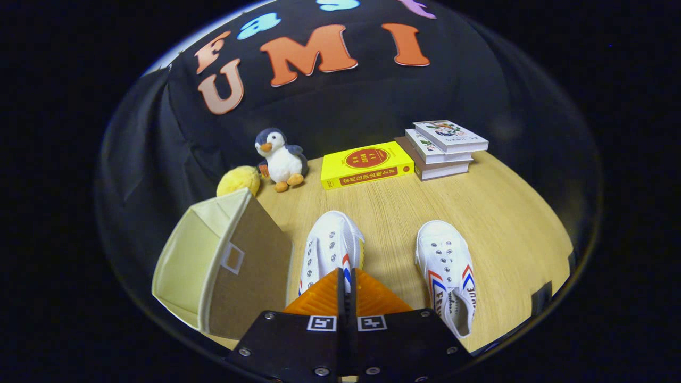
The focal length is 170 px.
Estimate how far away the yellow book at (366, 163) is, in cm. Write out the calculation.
True span ≈ 27.3 cm
Opposite edges: (321, 173), (409, 155)
Span in the image = sqrt((409 - 321)^2 + (173 - 155)^2) = 90 px
Depth = focal length * true span / span in the image = 170 * 27.3 / 90 = 51.6 cm
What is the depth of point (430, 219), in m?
0.326
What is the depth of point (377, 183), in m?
0.484
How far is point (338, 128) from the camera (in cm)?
70.8
